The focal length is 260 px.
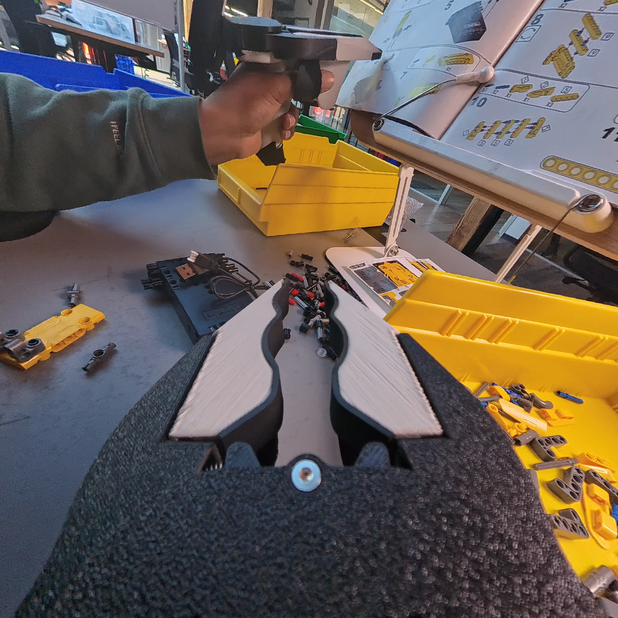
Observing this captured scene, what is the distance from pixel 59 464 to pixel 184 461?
0.460ft

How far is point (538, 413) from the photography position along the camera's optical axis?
23.7 cm

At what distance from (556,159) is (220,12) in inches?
11.60

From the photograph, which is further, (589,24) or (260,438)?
(589,24)

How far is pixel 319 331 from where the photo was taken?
9.89 inches

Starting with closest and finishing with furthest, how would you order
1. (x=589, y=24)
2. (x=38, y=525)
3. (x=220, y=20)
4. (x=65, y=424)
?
(x=38, y=525) → (x=65, y=424) → (x=589, y=24) → (x=220, y=20)

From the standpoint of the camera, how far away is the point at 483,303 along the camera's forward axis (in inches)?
7.74

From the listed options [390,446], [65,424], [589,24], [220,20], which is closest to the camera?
[390,446]

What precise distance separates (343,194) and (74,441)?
40.0cm

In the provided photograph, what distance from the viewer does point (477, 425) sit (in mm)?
65

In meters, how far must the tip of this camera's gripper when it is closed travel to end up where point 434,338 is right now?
0.125

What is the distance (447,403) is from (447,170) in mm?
235

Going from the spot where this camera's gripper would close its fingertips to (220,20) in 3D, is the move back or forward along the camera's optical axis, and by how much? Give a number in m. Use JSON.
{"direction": "forward", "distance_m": 0.075}

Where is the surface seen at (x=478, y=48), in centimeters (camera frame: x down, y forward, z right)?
(-21.4, 21.3, 13.9)

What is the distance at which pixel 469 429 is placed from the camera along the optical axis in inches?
2.54

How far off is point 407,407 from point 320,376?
15.3 centimetres

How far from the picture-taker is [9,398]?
0.154 metres

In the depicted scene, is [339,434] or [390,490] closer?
[390,490]

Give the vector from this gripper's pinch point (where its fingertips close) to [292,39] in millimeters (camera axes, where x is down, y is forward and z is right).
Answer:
(-224, 77, -15)

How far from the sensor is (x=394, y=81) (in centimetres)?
26.2

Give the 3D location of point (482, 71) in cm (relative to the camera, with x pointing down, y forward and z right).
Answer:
(-19.2, 21.0, 14.0)

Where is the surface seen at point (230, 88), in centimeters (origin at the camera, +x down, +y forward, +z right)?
(-22.1, 25.9, -7.8)

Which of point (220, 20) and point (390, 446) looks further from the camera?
point (220, 20)

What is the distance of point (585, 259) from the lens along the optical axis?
1665 millimetres

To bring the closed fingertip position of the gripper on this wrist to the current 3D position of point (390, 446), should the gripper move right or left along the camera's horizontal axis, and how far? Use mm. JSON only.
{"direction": "right", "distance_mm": 20}

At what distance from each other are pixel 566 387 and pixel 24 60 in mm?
895

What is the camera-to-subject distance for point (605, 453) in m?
0.224
